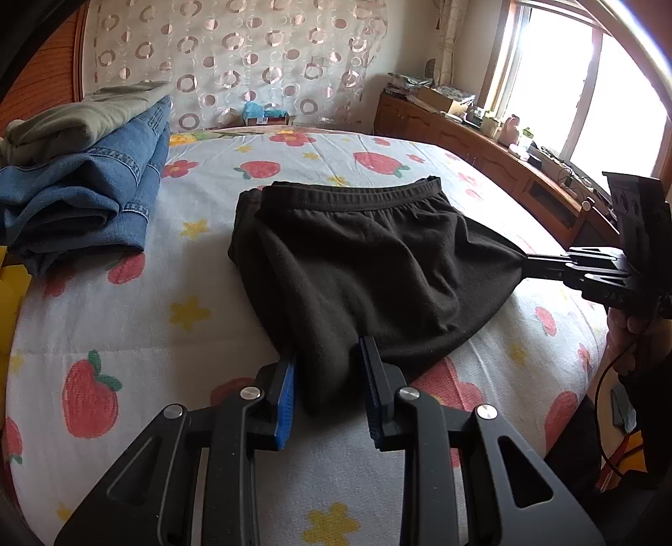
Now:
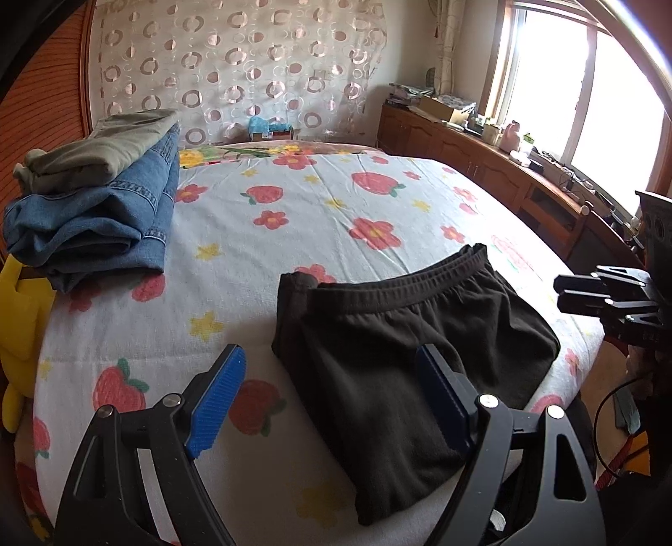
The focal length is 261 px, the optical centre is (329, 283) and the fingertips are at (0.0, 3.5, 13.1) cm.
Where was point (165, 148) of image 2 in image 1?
[154, 118]
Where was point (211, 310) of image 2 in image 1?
[195, 294]
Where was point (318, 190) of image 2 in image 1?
[318, 166]
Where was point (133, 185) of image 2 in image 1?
[114, 152]
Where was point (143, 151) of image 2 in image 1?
[128, 118]
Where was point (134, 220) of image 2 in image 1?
[112, 189]
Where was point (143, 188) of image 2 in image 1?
[125, 155]
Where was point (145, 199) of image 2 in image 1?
[126, 167]
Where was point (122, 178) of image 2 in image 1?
[103, 144]
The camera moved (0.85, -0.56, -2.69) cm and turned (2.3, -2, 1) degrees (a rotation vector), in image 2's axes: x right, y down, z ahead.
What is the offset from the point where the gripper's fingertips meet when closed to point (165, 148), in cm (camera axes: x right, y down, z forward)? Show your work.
Match in image 1: (154, 118)
Lens distortion: too large to triangulate
Estimated depth ≈ 21.0 cm
Right of the camera ≈ -17.5 cm
Down from the camera ≈ -14.5 cm
Offset = (right, down, depth) - fingertips = (-17.5, -14.5, 21.0) - (0.0, 3.5, 13.1) = (-17.5, -18.0, 7.9) cm
Would the fingertips close on that exact spot? no
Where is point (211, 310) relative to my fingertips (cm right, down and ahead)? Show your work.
Match in image 1: (195, 294)
Lens distortion: small
With the camera's turn undone = (195, 294) rotated by (-2.3, 2, -1) degrees = (206, 306)
Parallax in x = 206 - 211 = -5 px, too small to triangulate
Estimated depth ≈ 17.1 cm
Right of the camera ≈ -8.3 cm
Down from the camera ≈ 1.9 cm
Offset = (right, down, depth) - fingertips = (-8.3, 1.9, 17.1) - (0.0, 3.5, 13.1) = (-8.3, -1.6, 4.0) cm
Would the fingertips close on that exact spot? no
